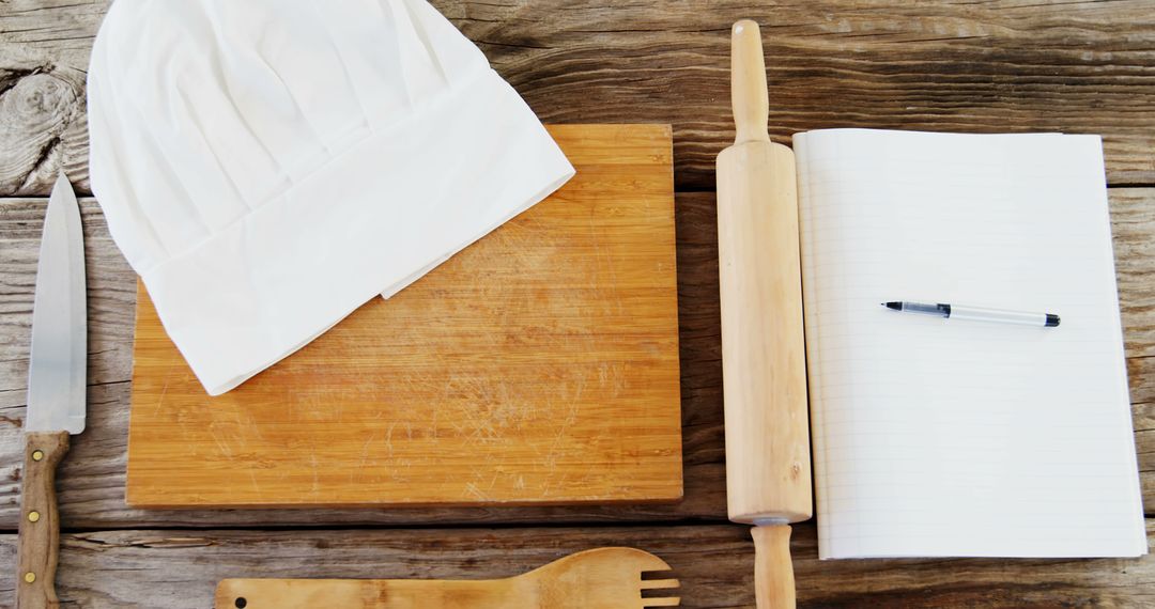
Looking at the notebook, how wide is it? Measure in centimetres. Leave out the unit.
22.4
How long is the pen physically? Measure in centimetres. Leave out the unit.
12.5
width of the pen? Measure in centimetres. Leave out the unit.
0.8
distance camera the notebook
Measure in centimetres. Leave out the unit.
94.2
